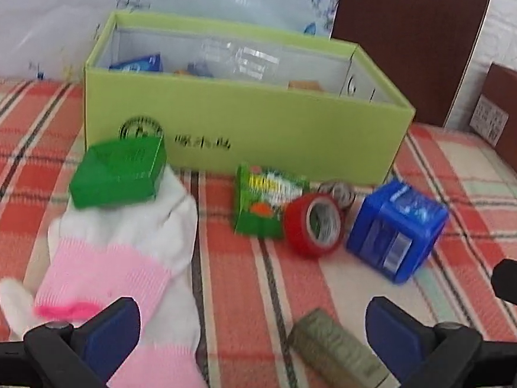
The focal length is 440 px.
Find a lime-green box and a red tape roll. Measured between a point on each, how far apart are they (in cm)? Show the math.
Lime-green box: at (345, 131), depth ≈ 36.7 cm
Red tape roll: at (312, 221), depth ≈ 32.4 cm
Gap in the image plane ≈ 8.2 cm
Depth gap = 36.7 − 32.4 = 4.3 cm
Total distance = √(gap in the image plane² + depth gap²) = √(8.2² + 4.3²) = 9.3 cm
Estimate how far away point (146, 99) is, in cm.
32.4
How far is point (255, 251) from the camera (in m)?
0.31
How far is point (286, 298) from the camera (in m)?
0.28
